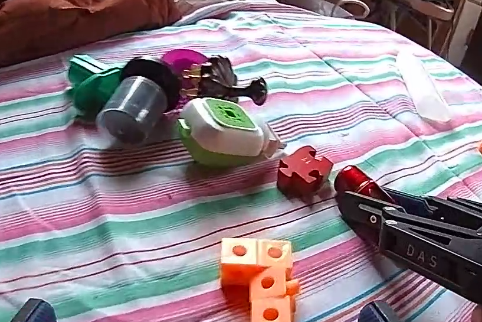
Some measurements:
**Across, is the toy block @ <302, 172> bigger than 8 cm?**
no

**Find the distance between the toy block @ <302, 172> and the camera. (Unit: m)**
0.258 m

